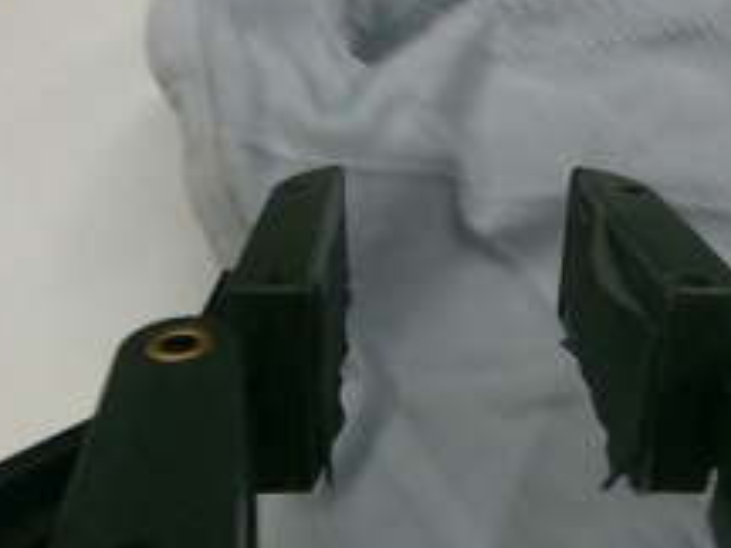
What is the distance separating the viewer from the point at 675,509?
16.1 centimetres

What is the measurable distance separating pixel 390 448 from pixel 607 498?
0.168 feet

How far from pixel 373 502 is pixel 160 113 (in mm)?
157

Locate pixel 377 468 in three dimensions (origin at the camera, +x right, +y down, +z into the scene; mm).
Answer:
(3, 46, 176)

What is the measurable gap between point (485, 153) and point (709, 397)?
0.135m

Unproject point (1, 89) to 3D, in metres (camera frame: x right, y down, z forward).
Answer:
(-0.133, -0.068, 0.276)

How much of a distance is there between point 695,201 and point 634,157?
2.1 centimetres

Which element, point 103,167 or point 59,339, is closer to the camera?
point 59,339

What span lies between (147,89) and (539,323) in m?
0.165

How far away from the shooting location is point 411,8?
0.224 meters

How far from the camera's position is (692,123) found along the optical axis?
0.209 metres

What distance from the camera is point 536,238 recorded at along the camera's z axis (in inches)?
7.78

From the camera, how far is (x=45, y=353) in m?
0.207

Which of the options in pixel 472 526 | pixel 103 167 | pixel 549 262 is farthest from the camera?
pixel 103 167

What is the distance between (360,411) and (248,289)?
0.110 metres

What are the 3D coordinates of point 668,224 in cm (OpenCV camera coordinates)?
(3.8, -0.6, 9.0)

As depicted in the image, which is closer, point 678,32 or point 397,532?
point 397,532

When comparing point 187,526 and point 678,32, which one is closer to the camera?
point 187,526

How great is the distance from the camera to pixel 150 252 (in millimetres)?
223

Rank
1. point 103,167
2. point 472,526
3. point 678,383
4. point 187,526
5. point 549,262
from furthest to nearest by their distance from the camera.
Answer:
1. point 103,167
2. point 549,262
3. point 472,526
4. point 678,383
5. point 187,526

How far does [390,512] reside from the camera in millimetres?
169

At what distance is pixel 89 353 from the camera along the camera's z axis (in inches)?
8.07

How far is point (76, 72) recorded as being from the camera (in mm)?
276
